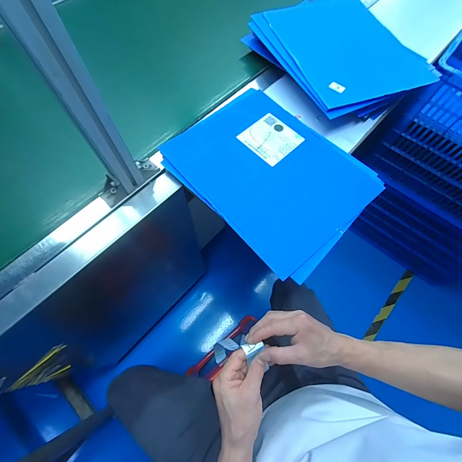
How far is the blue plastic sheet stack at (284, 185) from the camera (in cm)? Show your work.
Endpoints: (195, 123), (330, 250)
True span ≈ 35.2 cm
Span in pixels = √((330 − 195)² + (250 − 123)²) = 185 px
Focal length ≈ 240 px
Depth = focal length × true span ÷ span in pixels = 240 × 35.2 ÷ 185 = 45.7 cm
